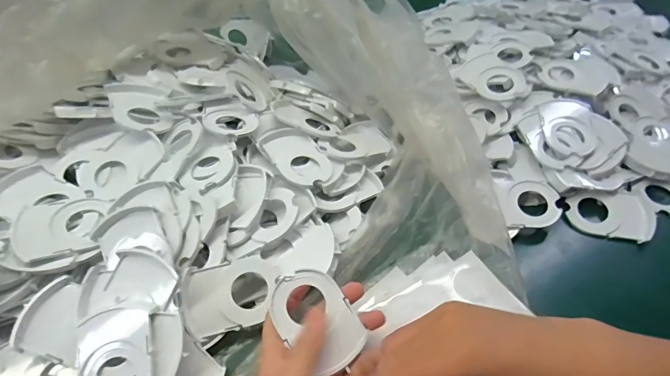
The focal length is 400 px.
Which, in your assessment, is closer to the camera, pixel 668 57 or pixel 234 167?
pixel 234 167

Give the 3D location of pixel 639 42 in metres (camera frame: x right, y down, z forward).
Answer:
(0.414, -0.198, 0.526)

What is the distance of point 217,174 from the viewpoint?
379 mm

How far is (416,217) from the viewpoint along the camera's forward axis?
0.384m

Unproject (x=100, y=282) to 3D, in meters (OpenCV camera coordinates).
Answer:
(-0.185, 0.075, 0.327)

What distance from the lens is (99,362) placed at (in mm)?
299

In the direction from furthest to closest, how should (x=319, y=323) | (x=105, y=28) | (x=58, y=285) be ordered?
(x=105, y=28)
(x=58, y=285)
(x=319, y=323)

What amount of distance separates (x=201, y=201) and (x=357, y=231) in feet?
0.468

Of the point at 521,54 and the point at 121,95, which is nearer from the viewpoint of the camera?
the point at 121,95

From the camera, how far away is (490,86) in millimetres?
465

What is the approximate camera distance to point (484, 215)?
13.98 inches

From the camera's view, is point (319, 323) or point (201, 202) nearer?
point (319, 323)

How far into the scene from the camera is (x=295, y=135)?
429 mm

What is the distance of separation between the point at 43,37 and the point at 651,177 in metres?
0.624

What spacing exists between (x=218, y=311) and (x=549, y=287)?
0.936ft

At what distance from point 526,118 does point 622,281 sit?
0.191 meters

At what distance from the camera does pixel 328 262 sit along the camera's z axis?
341 mm

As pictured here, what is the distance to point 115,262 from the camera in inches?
13.11

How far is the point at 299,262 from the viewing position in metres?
0.347

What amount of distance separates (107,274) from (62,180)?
0.124m

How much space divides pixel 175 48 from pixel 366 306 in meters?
0.384

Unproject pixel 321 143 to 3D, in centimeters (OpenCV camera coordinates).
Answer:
(-1.4, -4.7, 42.8)

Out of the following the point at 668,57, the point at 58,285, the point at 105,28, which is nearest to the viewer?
the point at 58,285
